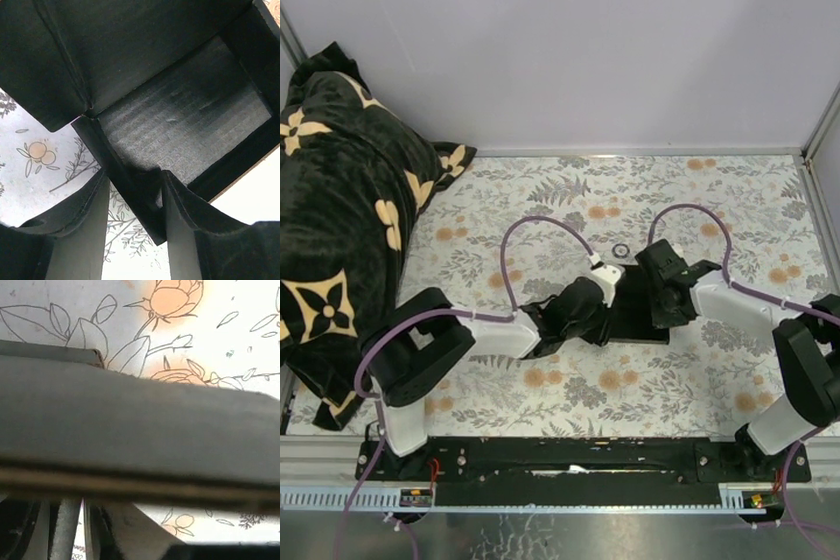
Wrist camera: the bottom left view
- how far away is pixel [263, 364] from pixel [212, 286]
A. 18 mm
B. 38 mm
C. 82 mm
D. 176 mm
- B
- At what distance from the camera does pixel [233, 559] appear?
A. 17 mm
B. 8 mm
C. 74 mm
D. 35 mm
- D
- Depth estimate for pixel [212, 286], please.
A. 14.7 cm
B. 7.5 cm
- A
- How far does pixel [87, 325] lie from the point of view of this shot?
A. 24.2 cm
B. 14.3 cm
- B
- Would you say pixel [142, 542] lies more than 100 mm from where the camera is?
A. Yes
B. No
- B
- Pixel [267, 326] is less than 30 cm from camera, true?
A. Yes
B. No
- A
